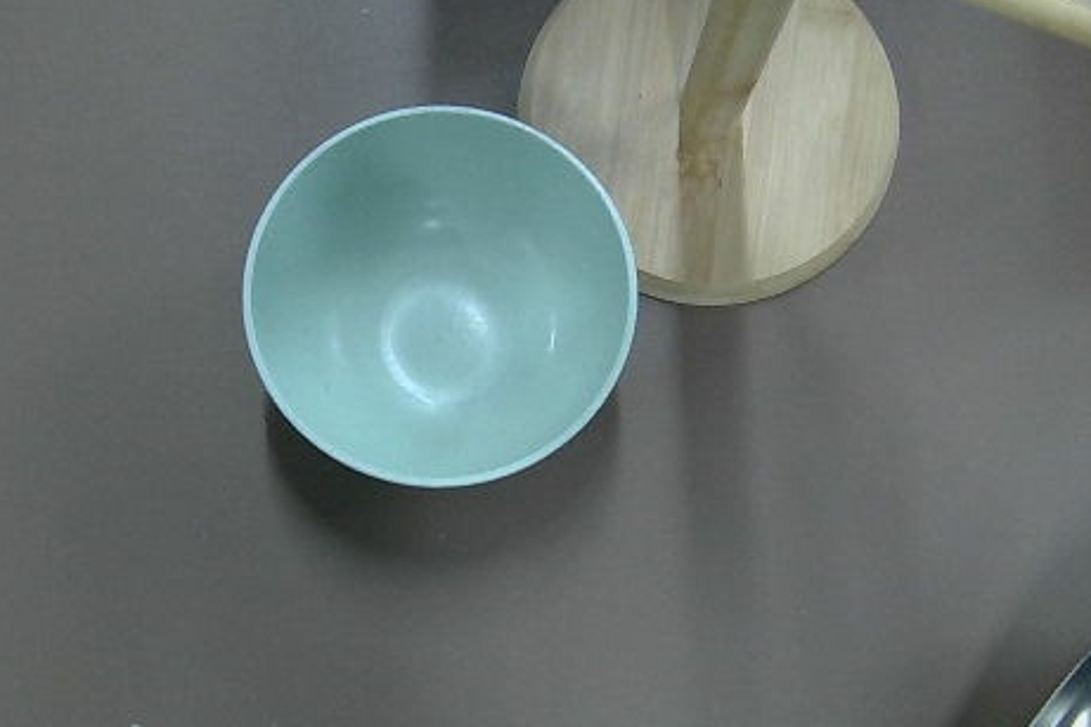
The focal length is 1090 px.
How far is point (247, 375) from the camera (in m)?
0.428
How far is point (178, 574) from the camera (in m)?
0.417
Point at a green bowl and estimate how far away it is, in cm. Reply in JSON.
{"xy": [441, 273], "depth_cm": 42.0}
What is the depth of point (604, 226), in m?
0.382
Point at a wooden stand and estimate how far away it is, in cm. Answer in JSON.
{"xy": [708, 72], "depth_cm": 38.0}
